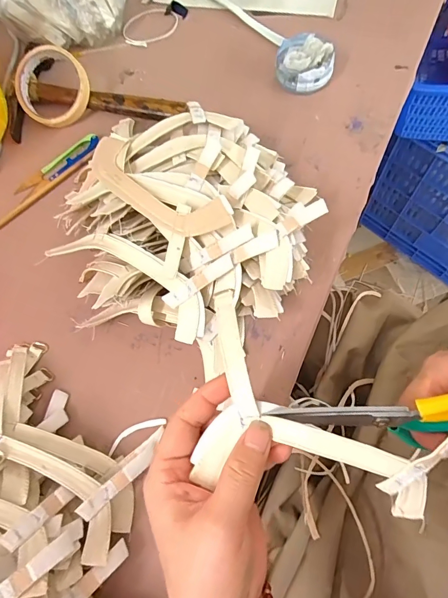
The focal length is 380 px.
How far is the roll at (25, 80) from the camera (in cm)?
46.9
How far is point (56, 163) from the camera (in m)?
0.45
